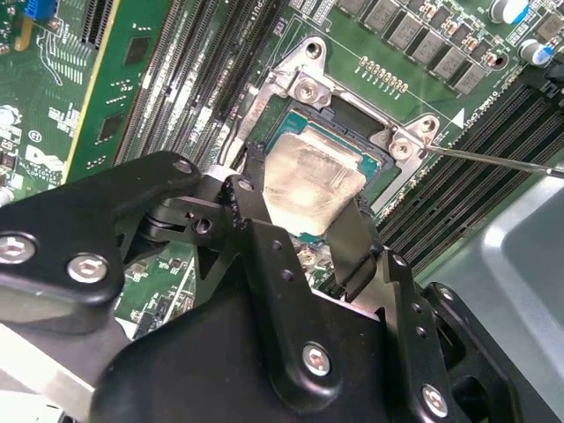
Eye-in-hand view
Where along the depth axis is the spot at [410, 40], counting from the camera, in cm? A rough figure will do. 12 cm
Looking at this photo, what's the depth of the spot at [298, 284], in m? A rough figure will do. 0.08 m
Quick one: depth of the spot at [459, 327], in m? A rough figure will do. 0.10 m
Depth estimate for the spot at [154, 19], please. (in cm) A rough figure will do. 11 cm
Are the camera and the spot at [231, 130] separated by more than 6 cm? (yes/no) yes
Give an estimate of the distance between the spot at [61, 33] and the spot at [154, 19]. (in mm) 40 mm
